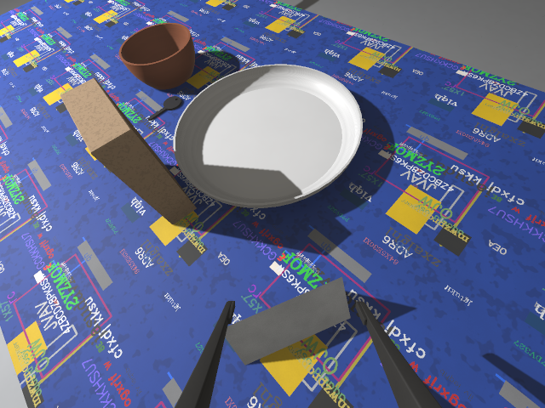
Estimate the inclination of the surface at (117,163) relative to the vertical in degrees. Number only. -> 0
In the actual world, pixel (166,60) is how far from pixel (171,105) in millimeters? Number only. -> 59
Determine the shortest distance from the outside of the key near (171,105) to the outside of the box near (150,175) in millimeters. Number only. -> 92
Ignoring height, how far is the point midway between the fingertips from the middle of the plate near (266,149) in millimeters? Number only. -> 210
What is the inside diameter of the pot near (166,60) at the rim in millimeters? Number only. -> 103
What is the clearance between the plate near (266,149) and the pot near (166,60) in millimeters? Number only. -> 66
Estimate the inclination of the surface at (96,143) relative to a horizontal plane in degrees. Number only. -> 1
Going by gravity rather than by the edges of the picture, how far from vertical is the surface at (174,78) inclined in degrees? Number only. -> 22
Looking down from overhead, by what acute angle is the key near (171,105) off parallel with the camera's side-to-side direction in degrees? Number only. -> 61
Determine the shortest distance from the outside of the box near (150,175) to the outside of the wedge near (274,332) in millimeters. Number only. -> 132
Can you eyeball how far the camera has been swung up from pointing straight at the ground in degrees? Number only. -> 29
